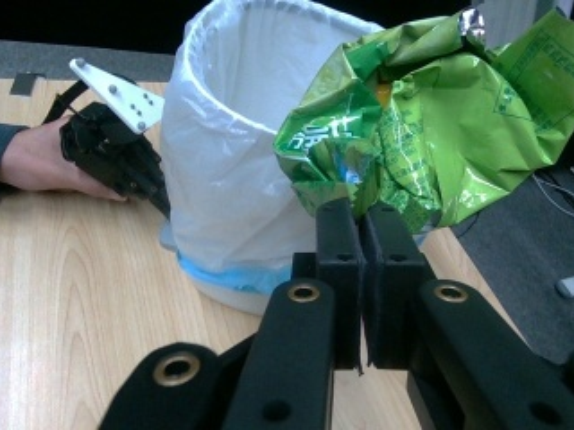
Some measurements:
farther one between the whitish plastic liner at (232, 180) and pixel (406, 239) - the whitish plastic liner at (232, 180)
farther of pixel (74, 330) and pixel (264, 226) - pixel (74, 330)
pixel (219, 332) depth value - 38.6 cm
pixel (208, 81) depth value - 26.9 cm
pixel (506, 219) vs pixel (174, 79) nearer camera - pixel (174, 79)
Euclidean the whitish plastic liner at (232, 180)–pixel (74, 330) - 23.2 cm
